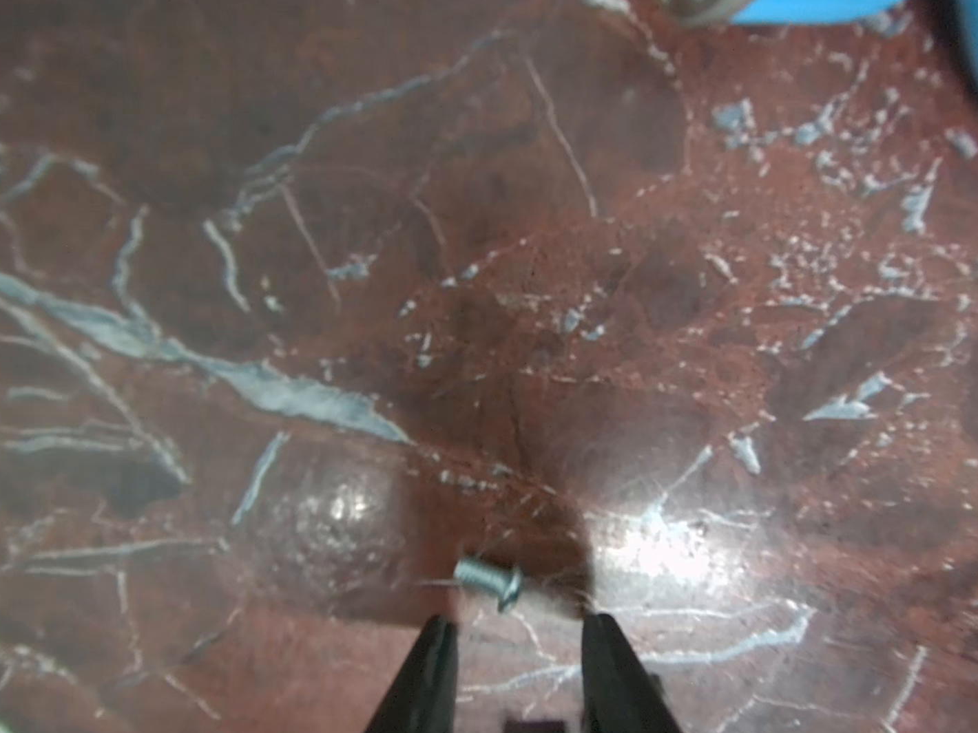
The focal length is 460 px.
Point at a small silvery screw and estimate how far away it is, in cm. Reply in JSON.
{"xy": [475, 575], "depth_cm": 9.5}
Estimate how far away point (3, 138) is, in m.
0.07
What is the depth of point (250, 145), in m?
0.07
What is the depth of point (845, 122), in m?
0.08
